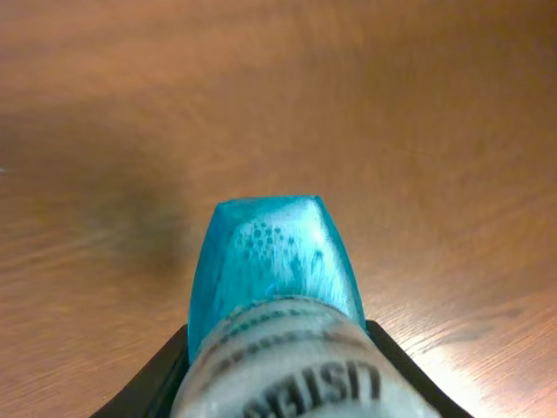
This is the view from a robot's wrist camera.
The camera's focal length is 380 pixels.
farther of the spot at (x=149, y=375) and the spot at (x=384, y=201)	The spot at (x=384, y=201).
nearer to lens (the spot at (x=258, y=156) / the spot at (x=434, y=388))	The spot at (x=434, y=388).
